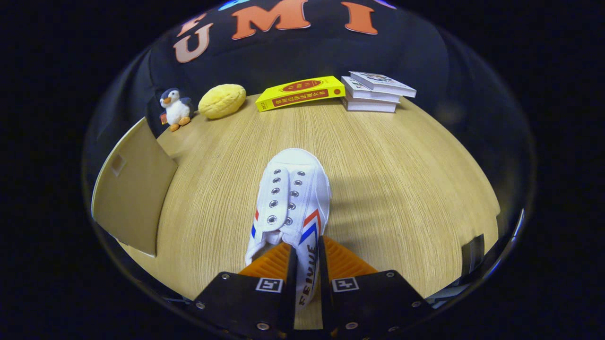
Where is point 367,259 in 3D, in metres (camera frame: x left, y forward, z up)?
(-0.069, 0.146, -0.110)

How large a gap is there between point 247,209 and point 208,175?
13.0 cm

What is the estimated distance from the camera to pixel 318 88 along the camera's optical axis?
14.28 inches

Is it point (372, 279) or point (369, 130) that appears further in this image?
point (369, 130)

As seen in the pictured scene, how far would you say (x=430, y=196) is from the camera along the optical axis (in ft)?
0.628

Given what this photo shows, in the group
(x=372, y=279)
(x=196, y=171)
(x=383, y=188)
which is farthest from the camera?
(x=196, y=171)

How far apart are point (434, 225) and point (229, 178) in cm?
33.8

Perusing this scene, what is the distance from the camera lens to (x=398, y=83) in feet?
1.083

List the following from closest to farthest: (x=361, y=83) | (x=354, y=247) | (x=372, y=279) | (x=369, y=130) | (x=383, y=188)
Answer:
1. (x=372, y=279)
2. (x=354, y=247)
3. (x=383, y=188)
4. (x=369, y=130)
5. (x=361, y=83)

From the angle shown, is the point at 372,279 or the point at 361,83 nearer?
the point at 372,279

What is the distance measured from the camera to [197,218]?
7.51 inches

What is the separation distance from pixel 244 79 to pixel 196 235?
2.366ft

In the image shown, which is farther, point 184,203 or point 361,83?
point 361,83

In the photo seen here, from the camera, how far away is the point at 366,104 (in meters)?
0.359

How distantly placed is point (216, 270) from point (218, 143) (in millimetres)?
313

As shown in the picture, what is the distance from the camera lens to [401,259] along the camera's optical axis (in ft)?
0.450

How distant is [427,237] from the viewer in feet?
0.486

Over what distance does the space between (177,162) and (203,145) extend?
0.088 metres

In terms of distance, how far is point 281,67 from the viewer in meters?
0.496

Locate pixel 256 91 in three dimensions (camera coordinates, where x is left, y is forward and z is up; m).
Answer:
(0.236, 0.586, 0.448)

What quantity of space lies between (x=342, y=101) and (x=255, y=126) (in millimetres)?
264

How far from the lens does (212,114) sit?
39.3cm

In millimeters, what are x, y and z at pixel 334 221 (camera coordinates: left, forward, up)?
(-33, 183, -64)
